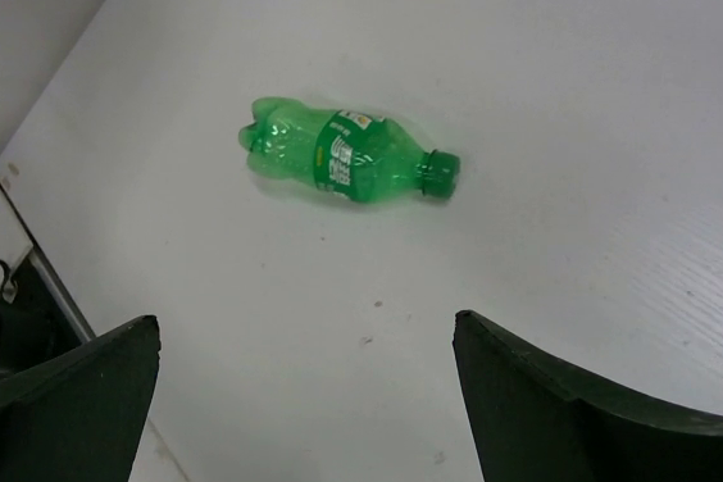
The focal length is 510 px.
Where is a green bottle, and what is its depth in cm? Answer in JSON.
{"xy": [357, 155], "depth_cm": 33.2}
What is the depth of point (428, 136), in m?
0.37
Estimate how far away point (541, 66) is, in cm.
34.0
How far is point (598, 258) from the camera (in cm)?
29.8
